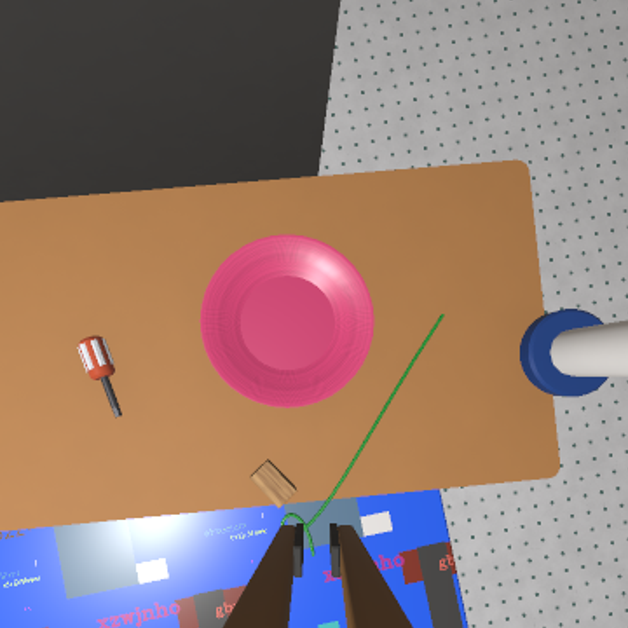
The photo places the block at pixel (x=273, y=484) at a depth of 0.42 m.
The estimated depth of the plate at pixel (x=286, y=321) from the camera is 0.45 m.
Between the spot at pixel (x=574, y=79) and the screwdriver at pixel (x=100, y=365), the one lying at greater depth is the spot at pixel (x=574, y=79).
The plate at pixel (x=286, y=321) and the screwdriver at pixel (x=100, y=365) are 0.19 m apart.
